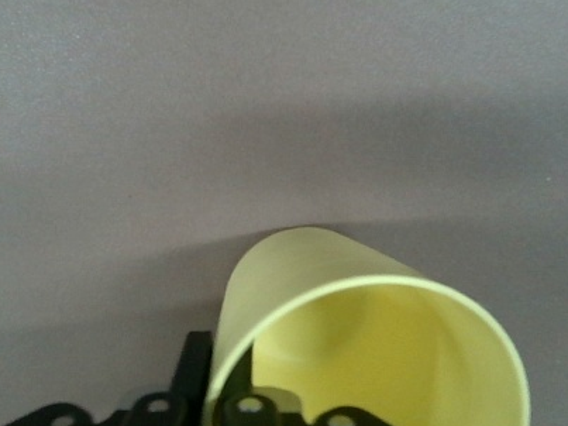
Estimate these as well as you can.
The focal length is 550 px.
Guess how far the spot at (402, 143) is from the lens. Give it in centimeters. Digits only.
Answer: 19.9
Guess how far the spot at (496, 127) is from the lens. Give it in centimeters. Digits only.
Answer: 20.2
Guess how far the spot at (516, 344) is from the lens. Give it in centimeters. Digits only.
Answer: 22.3
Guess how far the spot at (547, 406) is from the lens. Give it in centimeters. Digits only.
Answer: 23.0
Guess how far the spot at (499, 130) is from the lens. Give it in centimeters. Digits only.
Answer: 20.3
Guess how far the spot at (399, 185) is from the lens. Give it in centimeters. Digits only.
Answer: 20.3
